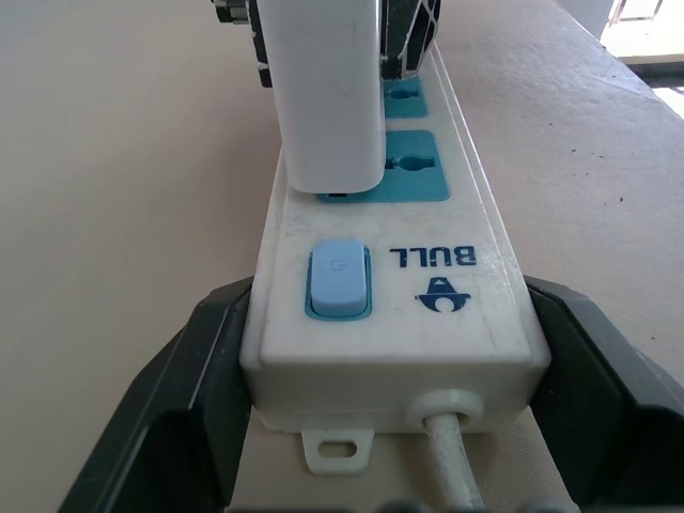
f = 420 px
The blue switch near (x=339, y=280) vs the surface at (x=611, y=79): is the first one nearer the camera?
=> yes
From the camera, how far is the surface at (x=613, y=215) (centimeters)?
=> Roughly 14.9 centimeters.
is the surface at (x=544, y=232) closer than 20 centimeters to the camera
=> yes
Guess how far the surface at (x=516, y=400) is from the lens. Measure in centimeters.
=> Somewhere near 8.2 centimeters.
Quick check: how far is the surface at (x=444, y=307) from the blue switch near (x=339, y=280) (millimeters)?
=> ~21 millimeters
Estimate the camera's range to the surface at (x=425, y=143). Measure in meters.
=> 0.120 meters, roughly.
